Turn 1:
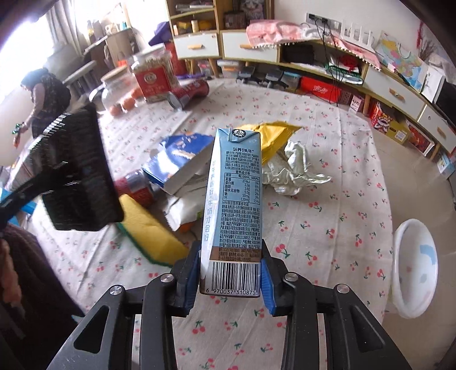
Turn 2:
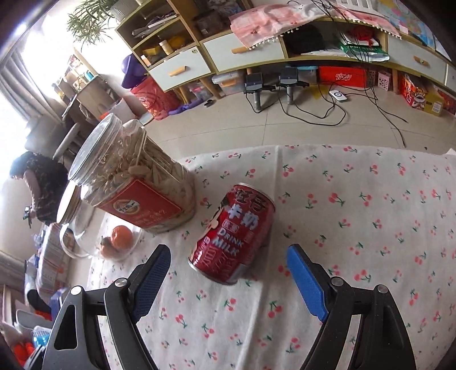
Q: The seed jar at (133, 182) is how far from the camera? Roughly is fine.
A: about 6 inches
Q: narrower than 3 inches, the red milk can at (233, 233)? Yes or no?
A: yes
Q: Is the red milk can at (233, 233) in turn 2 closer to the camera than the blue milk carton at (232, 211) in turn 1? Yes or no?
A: no
